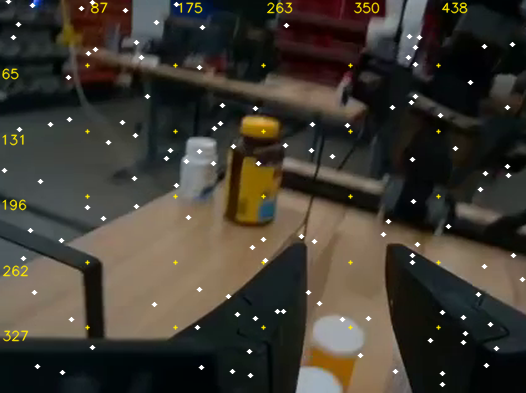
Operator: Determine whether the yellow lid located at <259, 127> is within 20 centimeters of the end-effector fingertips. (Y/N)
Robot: N
